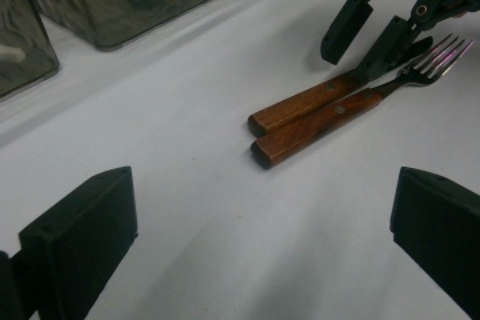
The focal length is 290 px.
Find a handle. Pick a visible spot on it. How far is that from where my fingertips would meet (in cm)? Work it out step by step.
Where the fingertips would meet: at (261, 179), depth ≈ 11.4 cm
Handle: at (283, 143), depth ≈ 15.9 cm
Ahead = object depth − fingertip depth = 15.9 − 11.4 = 4.5 cm
Right of the fingertips ≈ 1.6 cm
Down from the fingertips ≈ -1.7 cm
Total distance = √(ahead² + right² + down²) = √(4.5² + 1.6² + (-1.7)²) = 5.1 cm
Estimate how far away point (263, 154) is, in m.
0.15
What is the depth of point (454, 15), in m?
0.16
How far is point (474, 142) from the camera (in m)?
0.19
